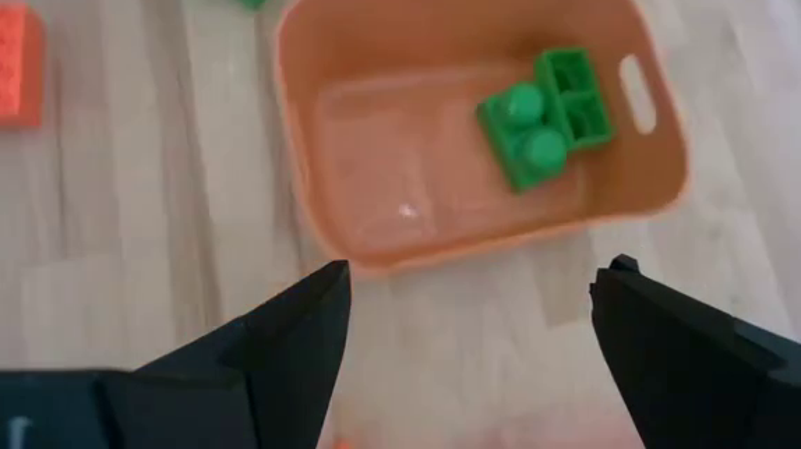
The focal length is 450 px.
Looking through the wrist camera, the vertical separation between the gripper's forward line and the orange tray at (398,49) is 45 mm up.
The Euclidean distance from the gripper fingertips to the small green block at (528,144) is 174 mm.
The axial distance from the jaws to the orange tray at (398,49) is 191 mm.
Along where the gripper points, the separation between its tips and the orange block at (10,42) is 153 mm.
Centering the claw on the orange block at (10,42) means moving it 227 mm to the left and 50 mm up.
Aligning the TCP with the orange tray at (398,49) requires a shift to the left.
